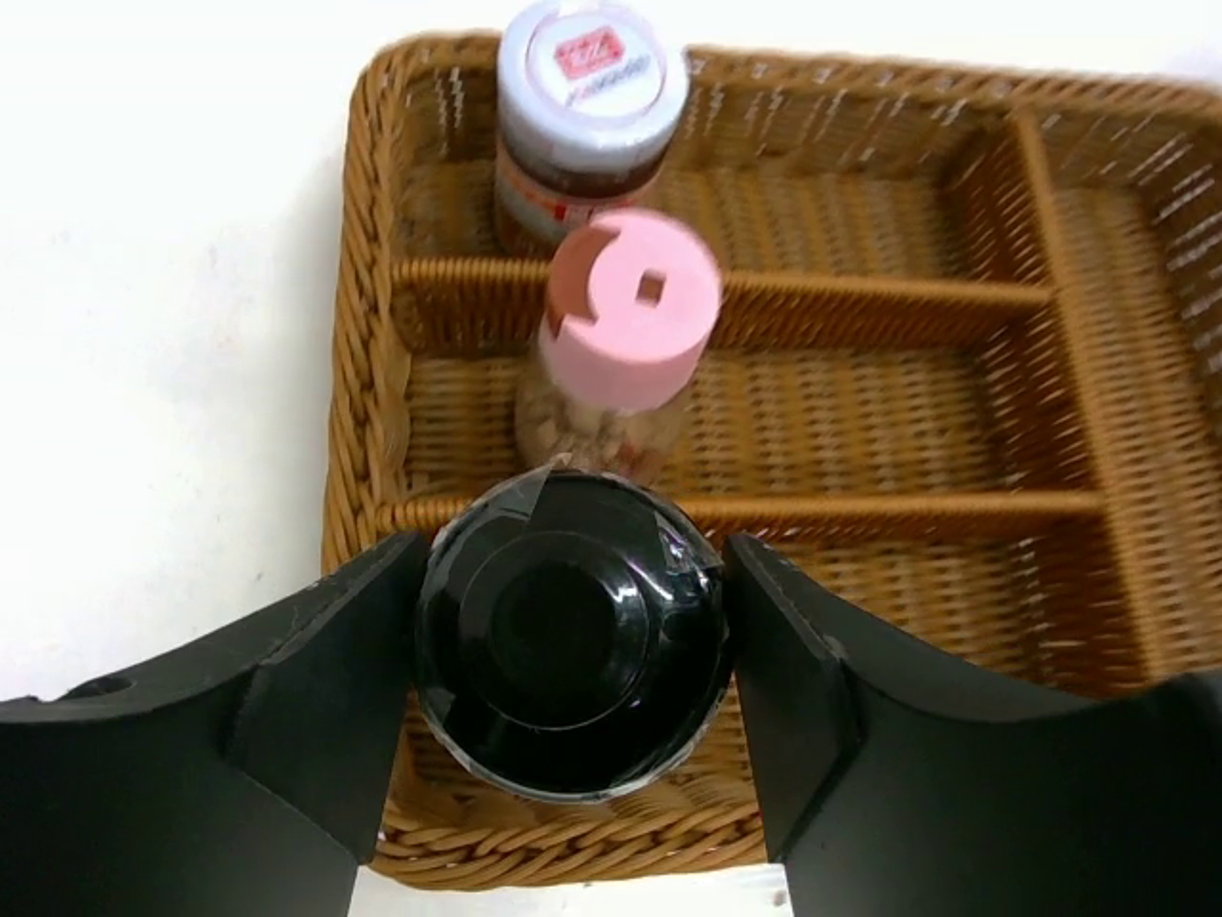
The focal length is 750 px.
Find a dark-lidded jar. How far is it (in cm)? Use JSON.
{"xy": [592, 86], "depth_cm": 23.2}
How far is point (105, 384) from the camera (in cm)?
28.8
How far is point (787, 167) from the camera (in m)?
0.34
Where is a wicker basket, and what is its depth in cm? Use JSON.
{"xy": [898, 411], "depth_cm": 32.2}
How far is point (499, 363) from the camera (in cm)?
30.5
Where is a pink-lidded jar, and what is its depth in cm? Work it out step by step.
Position in the image: (631, 335)
Opposite edges: (541, 324), (695, 367)
Size in pixels = sqrt((695 - 541)^2 + (367 - 324)^2) = 160 px
True size: about 4.5 cm
Depth = focal length * true size / size in pixels = 750 * 4.5 / 160 = 21.1 cm
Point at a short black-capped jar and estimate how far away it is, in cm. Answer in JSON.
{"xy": [573, 660], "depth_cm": 12.4}
